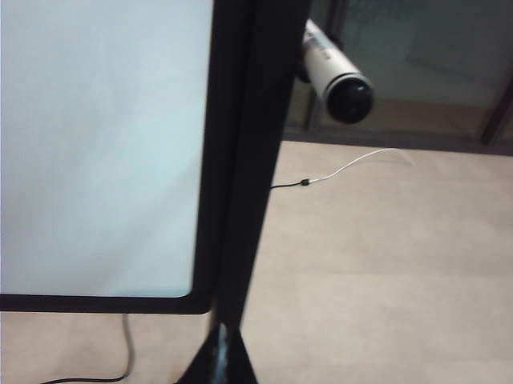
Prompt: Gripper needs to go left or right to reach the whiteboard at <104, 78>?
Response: left

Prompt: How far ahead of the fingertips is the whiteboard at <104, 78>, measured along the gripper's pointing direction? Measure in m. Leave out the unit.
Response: 0.102

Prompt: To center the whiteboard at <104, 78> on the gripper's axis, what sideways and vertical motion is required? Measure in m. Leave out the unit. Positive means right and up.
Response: [-0.063, 0.039]

